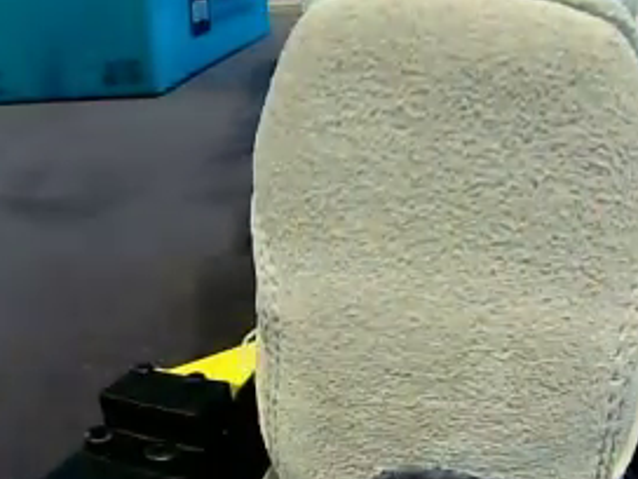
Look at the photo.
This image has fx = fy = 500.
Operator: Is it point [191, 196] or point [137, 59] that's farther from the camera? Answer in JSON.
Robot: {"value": "point [137, 59]"}
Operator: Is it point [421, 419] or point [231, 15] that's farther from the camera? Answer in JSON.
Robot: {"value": "point [231, 15]"}
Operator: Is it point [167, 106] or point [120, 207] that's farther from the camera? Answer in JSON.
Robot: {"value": "point [167, 106]"}
